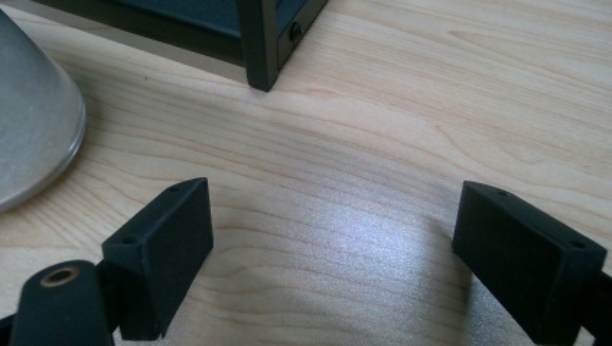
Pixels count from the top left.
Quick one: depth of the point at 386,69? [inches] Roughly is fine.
3 in
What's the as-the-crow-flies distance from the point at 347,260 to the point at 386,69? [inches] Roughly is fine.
2 in
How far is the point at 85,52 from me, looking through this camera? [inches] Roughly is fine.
3 in
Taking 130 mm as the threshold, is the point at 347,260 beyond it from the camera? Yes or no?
no
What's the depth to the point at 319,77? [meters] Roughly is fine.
0.08 m
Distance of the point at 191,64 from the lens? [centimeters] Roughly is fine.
9 cm
